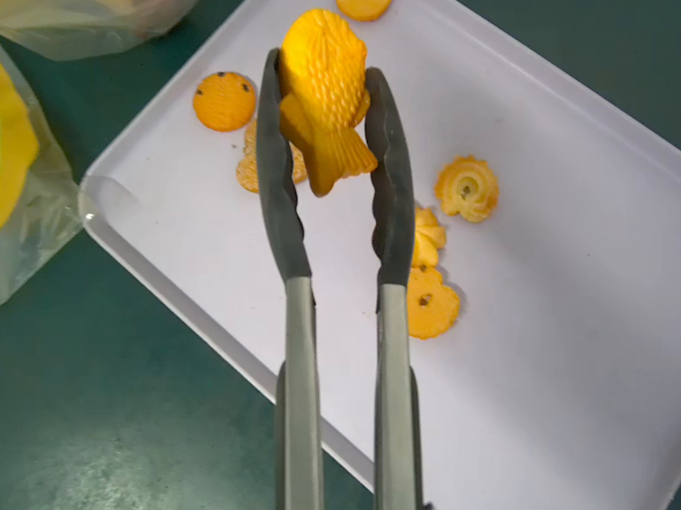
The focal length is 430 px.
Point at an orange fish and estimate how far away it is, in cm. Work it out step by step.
Location: (327, 101)
Edge pixels: (279, 106), (369, 98)
Span in pixels = √((369 − 279)² + (106 − 98)²) = 90 px
Physical span ≈ 2.8 cm
Distance from the camera = focal length × physical span / span in pixels = 430 × 2.8 / 90 = 13.4 cm
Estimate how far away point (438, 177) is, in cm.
28.5
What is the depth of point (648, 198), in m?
0.279
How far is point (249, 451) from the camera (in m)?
0.252
